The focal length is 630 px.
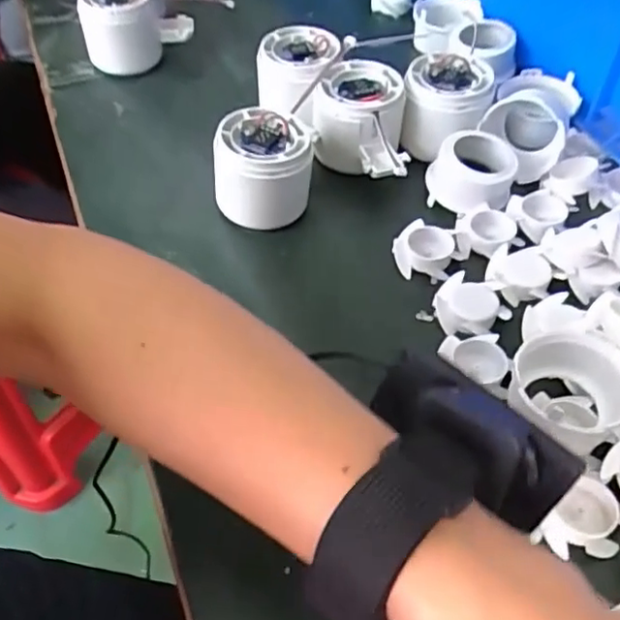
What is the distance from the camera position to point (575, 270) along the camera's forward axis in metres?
0.37

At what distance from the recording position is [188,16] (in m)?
0.51

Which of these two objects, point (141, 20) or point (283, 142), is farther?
point (141, 20)

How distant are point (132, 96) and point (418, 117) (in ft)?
0.76

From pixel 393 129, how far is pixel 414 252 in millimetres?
92

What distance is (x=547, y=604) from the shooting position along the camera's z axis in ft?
0.51

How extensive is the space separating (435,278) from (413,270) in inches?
0.54

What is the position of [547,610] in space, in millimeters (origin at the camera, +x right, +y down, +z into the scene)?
(60, 76, 156)

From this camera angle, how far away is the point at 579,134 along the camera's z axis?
0.45m

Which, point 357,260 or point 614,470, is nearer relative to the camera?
point 614,470

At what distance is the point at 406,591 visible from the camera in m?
0.16

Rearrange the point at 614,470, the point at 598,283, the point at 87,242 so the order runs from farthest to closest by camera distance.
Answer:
the point at 598,283 → the point at 614,470 → the point at 87,242

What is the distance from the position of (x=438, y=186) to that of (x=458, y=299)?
0.09 m

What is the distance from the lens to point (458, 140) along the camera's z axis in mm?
409

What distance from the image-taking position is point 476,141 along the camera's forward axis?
419 millimetres

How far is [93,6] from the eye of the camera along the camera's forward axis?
47.6 centimetres

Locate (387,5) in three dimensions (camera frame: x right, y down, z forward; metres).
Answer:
(0.065, -0.259, 0.569)

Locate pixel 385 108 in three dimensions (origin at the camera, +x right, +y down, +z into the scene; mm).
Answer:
(45, -122, 401)

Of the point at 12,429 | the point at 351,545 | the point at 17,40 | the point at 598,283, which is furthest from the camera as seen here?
the point at 17,40

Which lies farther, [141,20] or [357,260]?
[141,20]

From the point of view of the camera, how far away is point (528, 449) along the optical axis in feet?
0.64

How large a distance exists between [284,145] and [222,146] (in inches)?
1.40

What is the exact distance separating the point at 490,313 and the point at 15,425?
30.68 inches
